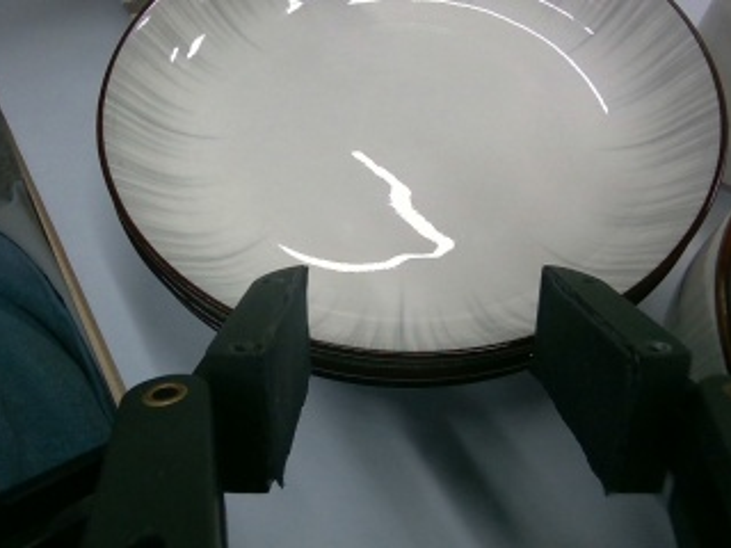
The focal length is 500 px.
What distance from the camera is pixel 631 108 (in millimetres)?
164

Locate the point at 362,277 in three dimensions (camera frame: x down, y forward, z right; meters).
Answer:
(0.001, 0.155, -0.001)

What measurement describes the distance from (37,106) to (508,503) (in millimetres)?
242

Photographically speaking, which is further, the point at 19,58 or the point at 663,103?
the point at 19,58

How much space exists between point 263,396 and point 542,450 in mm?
101

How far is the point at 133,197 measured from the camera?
144 mm

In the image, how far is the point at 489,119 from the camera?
0.609 feet

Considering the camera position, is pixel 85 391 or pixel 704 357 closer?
pixel 704 357

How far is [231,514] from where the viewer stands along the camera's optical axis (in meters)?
0.133

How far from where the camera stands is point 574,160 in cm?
16.8

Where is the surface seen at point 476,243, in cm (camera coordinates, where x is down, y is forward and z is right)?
(-1.0, 16.1, 3.6)

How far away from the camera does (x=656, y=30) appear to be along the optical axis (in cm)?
16.0

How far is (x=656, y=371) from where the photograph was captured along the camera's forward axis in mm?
61

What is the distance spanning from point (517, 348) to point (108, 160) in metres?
0.123

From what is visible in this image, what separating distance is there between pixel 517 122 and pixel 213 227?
115 mm

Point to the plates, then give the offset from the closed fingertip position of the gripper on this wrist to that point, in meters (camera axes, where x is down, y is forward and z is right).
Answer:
(414, 138), offset (-0.057, 0.073, 0.006)

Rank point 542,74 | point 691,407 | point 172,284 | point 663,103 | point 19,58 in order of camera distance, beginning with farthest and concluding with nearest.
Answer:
1. point 19,58
2. point 542,74
3. point 663,103
4. point 172,284
5. point 691,407

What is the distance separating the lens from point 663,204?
0.456ft
